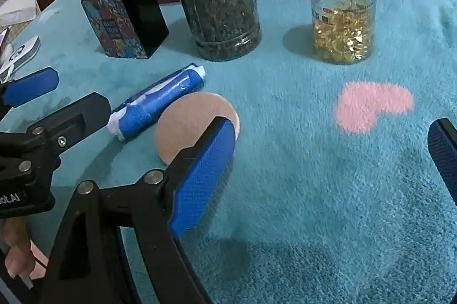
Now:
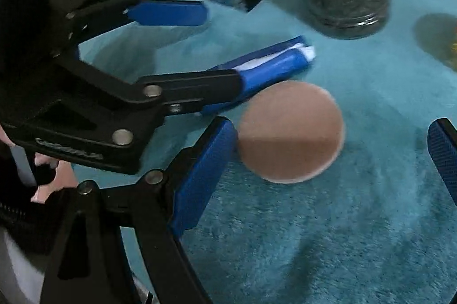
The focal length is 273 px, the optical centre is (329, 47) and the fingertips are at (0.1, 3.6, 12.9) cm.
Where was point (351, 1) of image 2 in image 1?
[226, 25]
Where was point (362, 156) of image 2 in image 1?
[258, 136]
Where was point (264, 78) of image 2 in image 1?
[168, 98]
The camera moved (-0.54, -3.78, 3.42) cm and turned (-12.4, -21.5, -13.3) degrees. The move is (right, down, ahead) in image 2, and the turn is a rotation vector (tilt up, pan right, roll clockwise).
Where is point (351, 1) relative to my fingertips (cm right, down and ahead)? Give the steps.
Same point in image 1: (226, 25)
Lens distortion: small
With the camera's turn undone = (226, 25) rotated by (12.4, 21.5, 13.3) degrees = (345, -45)
Parallax in y = -45 − 1 = -46 px
Pixels from centre = -45 − 47 = -92 px
Depth = (focal length × move down − pixels from centre × move ahead) ÷ parallax = (273 × (-3.78) − (-92) × 3.42) ÷ (-46) = (-1031.94 − (-314.64)) ÷ (-46) = -717.3 ÷ (-46) = 15.6 cm
Right of the camera = (x − centre x) × depth ÷ focal length = (351 − 329) × 15.6 ÷ 273 = 1.3 cm
Down from the camera = (y − centre y) × depth ÷ focal length = (1 − 47) × 15.6 ÷ 273 = -2.6 cm
Offset = (right, down, depth) − fingertips = (1.3, -2.6, 15.6) − (0.1, 3.6, 12.9) = (1.2, -6.2, 2.7) cm
Between the fingers? no
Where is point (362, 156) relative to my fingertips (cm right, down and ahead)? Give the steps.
Same point in image 1: (258, 136)
Lens distortion: small
With the camera's turn undone = (258, 136) rotated by (12.4, 21.5, 13.3) degrees = (352, 66)
Parallax in y = 66 − 156 = -90 px
Pixels from centre = 66 − 47 = 19 px
Depth = (focal length × move down − pixels from centre × move ahead) ÷ parallax = (273 × (-3.78) − 19 × 3.42) ÷ (-90) = (-1031.94 − 64.98) ÷ (-90) = -1096.92 ÷ (-90) = 12.2 cm
Right of the camera ≈ 1.6 cm
Down from the camera ≈ 5.2 cm
Offset = (right, down, depth) − fingertips = (1.6, 5.2, 12.2) − (0.1, 3.6, 12.9) = (1.5, 1.6, -0.7) cm
Between the fingers? maybe
